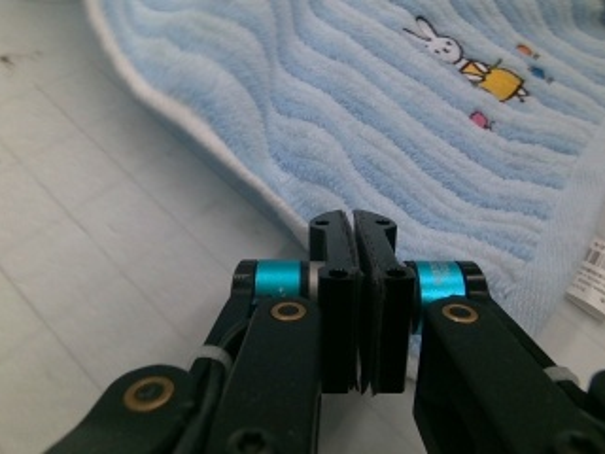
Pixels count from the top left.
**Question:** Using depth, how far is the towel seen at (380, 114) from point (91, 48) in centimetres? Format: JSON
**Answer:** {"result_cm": 10.8}

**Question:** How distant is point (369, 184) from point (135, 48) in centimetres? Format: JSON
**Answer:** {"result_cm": 9.4}

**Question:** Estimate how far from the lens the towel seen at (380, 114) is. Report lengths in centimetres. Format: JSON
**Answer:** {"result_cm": 15.4}

